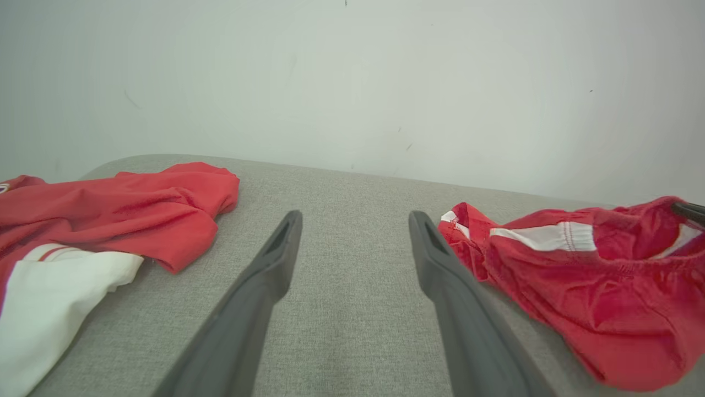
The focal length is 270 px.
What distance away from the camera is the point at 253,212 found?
0.29 metres

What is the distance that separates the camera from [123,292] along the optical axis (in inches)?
7.47

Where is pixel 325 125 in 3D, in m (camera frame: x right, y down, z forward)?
(-0.051, -0.132, 0.548)

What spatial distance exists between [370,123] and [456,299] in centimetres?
51.3

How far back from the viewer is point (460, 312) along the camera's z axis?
2.57 inches

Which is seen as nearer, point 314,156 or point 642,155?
point 314,156

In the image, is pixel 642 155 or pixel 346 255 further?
pixel 642 155

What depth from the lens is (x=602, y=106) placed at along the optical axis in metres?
0.57

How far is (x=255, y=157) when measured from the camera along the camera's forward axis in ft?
1.87

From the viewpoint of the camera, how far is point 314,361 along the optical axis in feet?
0.57

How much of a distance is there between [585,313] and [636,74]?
0.66 meters

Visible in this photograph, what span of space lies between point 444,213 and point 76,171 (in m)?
0.74

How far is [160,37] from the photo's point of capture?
45.1cm

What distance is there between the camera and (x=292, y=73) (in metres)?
0.50

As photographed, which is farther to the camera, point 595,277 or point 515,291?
point 515,291

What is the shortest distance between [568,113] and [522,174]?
158 millimetres

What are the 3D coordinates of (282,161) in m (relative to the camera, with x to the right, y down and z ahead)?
(-0.146, -0.063, 0.579)
